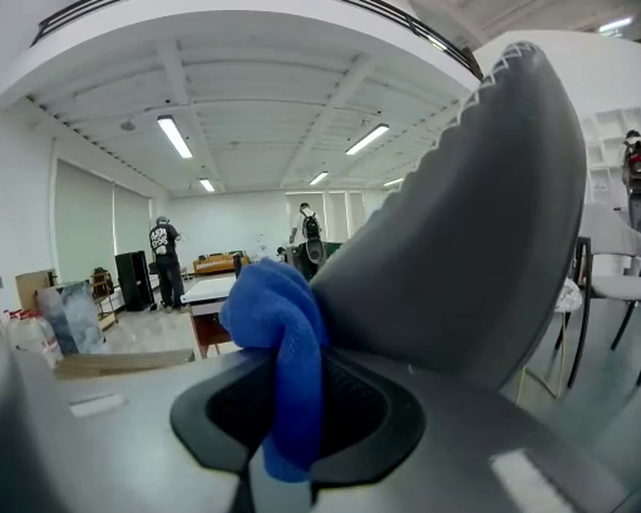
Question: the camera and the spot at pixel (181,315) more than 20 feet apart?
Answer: No

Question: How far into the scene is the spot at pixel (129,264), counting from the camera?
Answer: 7.7 feet

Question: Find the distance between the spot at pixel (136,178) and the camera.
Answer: 9.9 feet

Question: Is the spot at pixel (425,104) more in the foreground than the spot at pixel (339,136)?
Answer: Yes

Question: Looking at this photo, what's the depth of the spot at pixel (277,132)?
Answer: 9.5 feet

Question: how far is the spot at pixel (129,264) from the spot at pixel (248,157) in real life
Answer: 10.4 feet

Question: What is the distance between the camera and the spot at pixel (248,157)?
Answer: 12.0 feet

